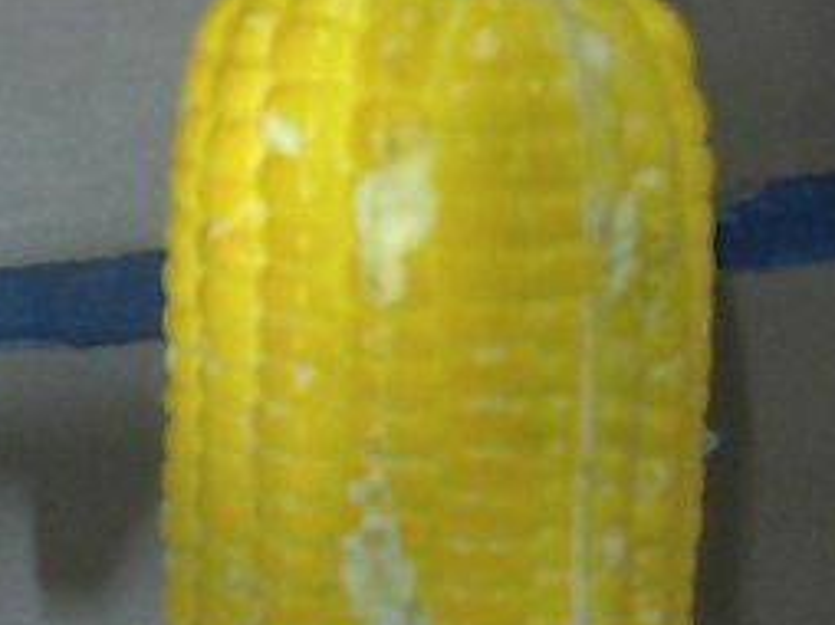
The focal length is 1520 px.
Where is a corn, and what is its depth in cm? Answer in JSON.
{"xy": [435, 271], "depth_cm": 12.5}
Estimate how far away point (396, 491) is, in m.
0.125
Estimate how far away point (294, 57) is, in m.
0.131
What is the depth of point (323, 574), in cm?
12.7
